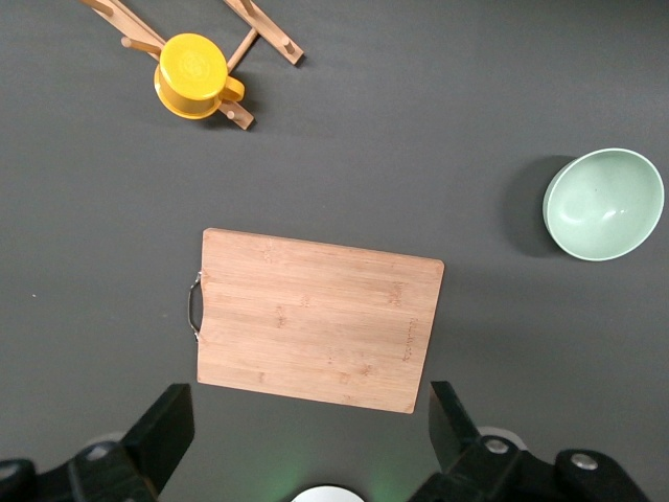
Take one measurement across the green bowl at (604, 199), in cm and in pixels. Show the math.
Actual size: about 13.0 cm
Edge pixels: (581, 157), (628, 251)
Size in pixels = sqrt((628 - 581)^2 + (251 - 157)^2) = 105 px
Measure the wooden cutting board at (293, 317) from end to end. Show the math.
Actual size: about 32.6 cm
Edge pixels: (202, 305), (429, 337)
Size in pixels = sqrt((429 - 202)^2 + (337 - 305)^2) = 229 px
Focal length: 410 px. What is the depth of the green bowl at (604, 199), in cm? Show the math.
Depth = focal length * actual size / size in pixels = 410 * 13.0 / 105 = 50.8 cm
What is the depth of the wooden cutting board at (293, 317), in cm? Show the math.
Depth = focal length * actual size / size in pixels = 410 * 32.6 / 229 = 58.4 cm
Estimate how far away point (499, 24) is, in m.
0.484
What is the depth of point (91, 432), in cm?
65.7
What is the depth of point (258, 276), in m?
0.563
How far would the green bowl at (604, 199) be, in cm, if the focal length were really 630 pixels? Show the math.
Depth = focal length * actual size / size in pixels = 630 * 13.0 / 105 = 78.0 cm
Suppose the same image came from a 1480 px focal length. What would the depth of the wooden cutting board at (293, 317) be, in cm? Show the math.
Depth = focal length * actual size / size in pixels = 1480 * 32.6 / 229 = 210.7 cm
